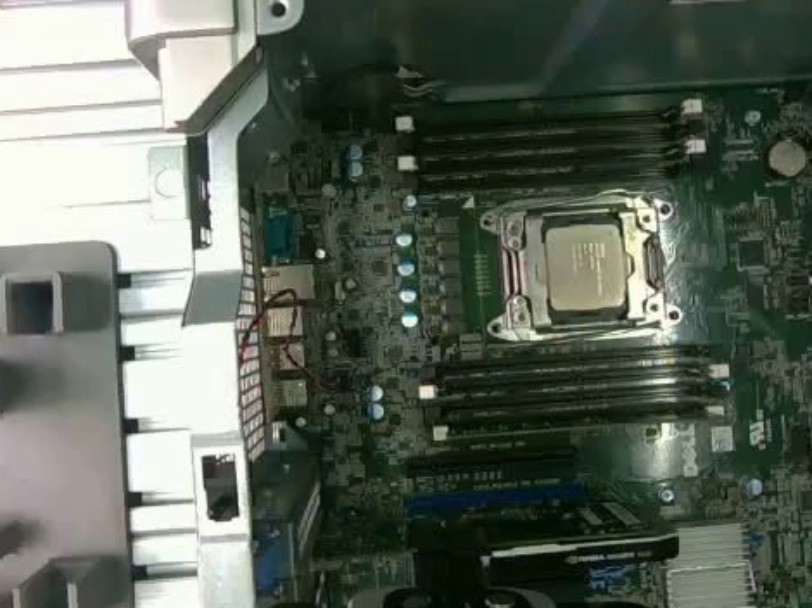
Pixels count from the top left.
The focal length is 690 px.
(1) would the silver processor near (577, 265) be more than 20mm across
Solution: Yep
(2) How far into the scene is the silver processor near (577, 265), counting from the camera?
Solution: Approximately 35.2cm.
